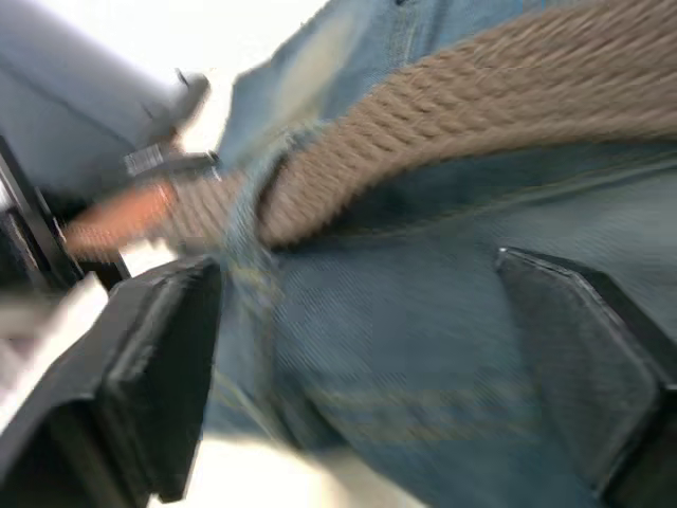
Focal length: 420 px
Operator: Which one is more distant from the lens: pixel 178,276 or pixel 342,383?
(A) pixel 342,383
(B) pixel 178,276
Robot: A
Operator: Please give distance of pixel 569,440 from pixel 135,310.
(A) 7.9 cm
(B) 15.9 cm
Robot: A
Operator: Measure how far pixel 342,383 and pixel 563,455 are from each other.
(A) 5.1 cm
(B) 12.9 cm
(C) 3.2 cm
(D) 8.1 cm
Robot: A
Operator: Say the depth of pixel 569,440.
(A) 7.4 cm
(B) 12.4 cm
(C) 20.8 cm
Robot: A
Operator: How far off is pixel 135,310 from whoever took this picture?
(A) 51.0 cm
(B) 13.3 cm
(C) 26.0 cm
(D) 6.8 cm
Robot: D
Operator: How far do you reckon pixel 178,276 is from pixel 581,274?
(A) 2.3 cm
(B) 7.5 cm
(C) 1.3 cm
(D) 4.1 cm
Robot: B
Operator: Checking: how far is pixel 563,455 from my camera right now?
(A) 8.3 cm
(B) 17.3 cm
Robot: A
